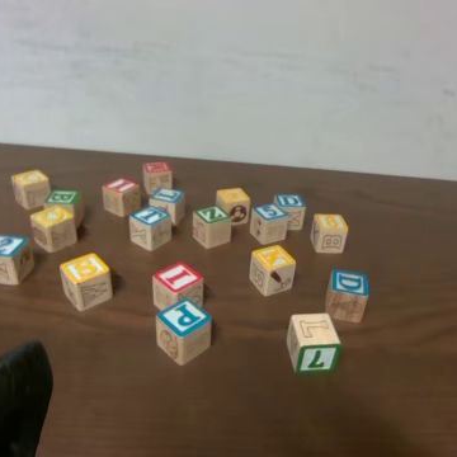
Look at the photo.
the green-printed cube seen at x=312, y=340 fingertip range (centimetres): 20.3
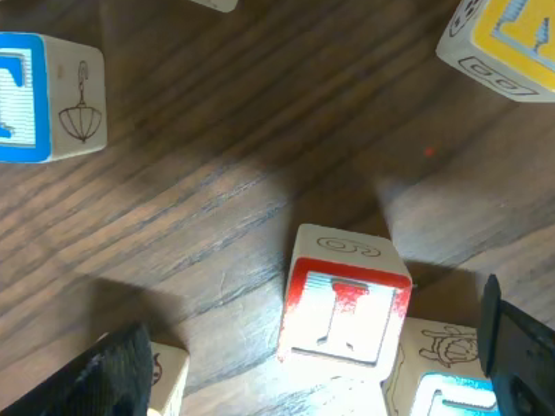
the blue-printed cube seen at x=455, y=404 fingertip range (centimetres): 5.1
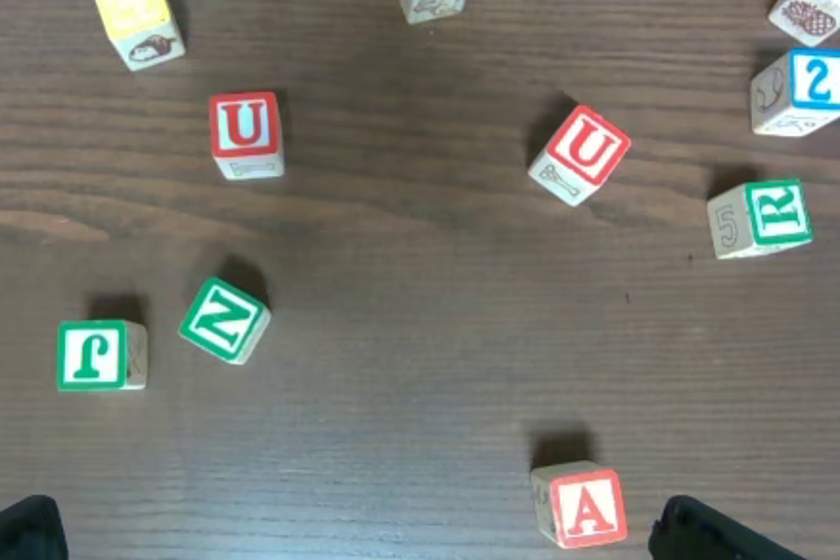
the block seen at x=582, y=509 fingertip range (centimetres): 20.4
